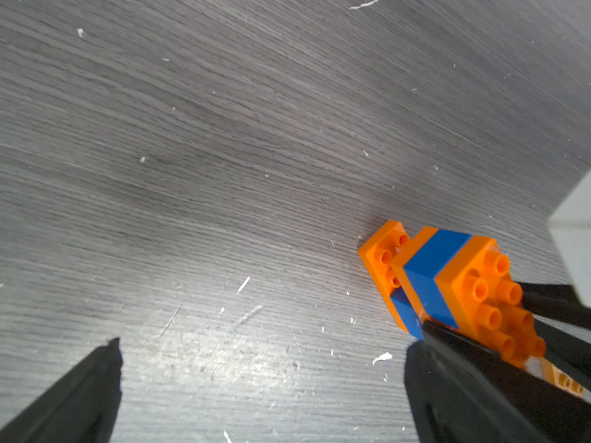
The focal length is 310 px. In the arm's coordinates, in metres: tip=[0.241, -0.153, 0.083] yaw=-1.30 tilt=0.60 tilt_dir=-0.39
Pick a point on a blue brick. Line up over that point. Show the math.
Blue brick: pixel (429, 260)
Spot straight below the gripper: (204, 295)
Error right in the image ≈ 0.102 m
Error up in the image ≈ 0.017 m
Image right, in the arm's axes = (cos(yaw), sin(yaw)) = (cos(-1.30), sin(-1.30)) = (0.267, -0.964)
Image up, in the arm's axes = (-sin(yaw), cos(yaw)) = (0.964, 0.267)
Move = error right × image right + error up × image up = 0.102 × (0.267, -0.964) + 0.017 × (0.964, 0.267) = (0.044, -0.094) m
New position = tip + move = (0.241, -0.153) + (0.044, -0.094) = (0.285, -0.247) m
Length of the move = √(0.044² + (-0.094)²) = 0.104 m
Lined up already (within 0.02 m)? 0.104 ≥ 0.02, so no
